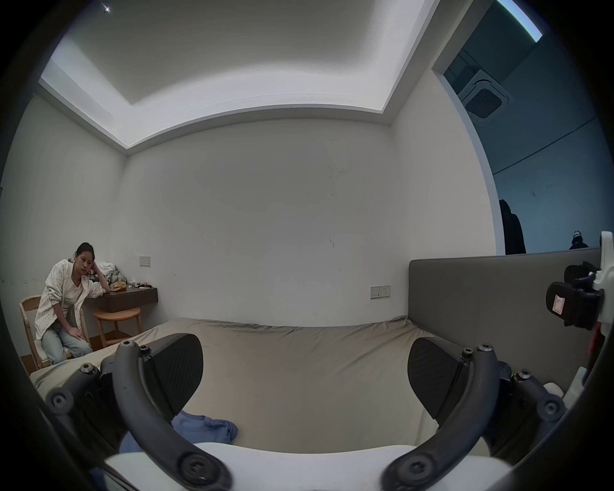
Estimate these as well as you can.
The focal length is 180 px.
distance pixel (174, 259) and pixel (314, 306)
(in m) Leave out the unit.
1.29
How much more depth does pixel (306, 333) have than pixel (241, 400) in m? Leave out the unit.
0.71
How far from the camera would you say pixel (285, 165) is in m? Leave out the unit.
1.43
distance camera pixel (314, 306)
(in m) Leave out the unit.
1.34
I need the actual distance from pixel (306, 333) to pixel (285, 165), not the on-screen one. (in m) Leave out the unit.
1.33
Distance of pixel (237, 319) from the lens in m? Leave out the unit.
1.32
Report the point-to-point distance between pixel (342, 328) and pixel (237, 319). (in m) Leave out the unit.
0.82
